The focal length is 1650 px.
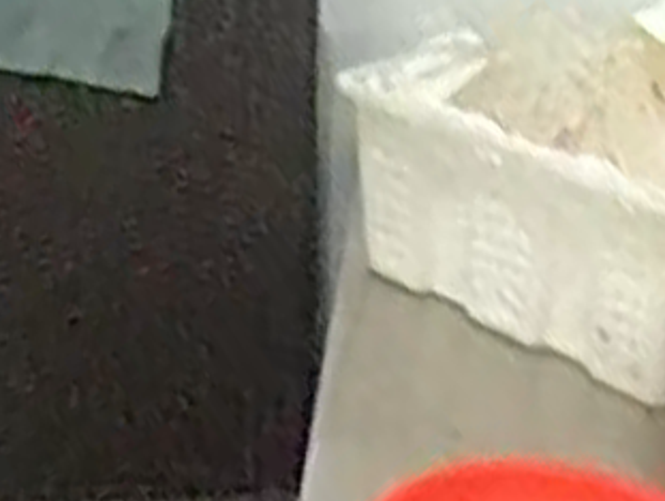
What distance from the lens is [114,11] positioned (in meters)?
1.607

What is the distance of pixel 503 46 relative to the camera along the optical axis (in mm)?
1522

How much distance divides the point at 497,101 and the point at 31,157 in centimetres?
48.2

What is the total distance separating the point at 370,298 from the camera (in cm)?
137.7

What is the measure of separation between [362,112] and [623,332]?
1.078ft

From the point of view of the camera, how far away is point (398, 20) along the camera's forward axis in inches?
66.92

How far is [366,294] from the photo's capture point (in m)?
1.387

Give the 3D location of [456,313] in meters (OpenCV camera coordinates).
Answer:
(0.098, 0.050, 1.306)

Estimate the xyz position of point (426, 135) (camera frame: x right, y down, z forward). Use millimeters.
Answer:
(78, -95, 1368)

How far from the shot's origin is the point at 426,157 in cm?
136.5

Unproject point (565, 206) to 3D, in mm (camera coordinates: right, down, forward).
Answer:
(176, -33, 1247)

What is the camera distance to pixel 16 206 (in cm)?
168.4

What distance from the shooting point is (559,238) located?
125.1 cm

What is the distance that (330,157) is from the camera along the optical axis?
4.815ft

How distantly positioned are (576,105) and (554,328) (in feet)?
1.098
